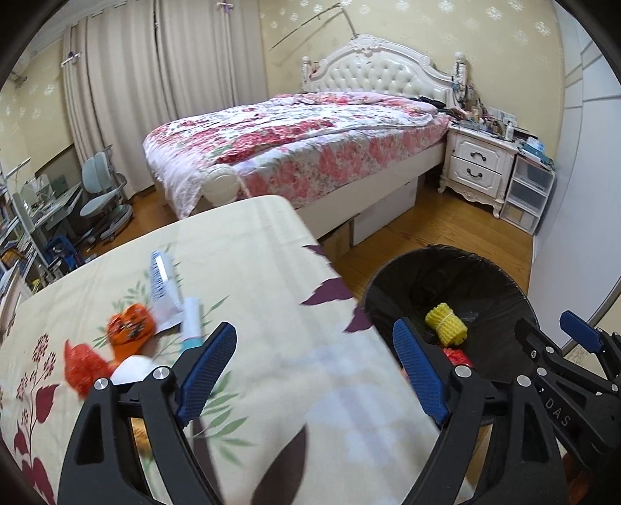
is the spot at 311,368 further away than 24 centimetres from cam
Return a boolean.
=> false
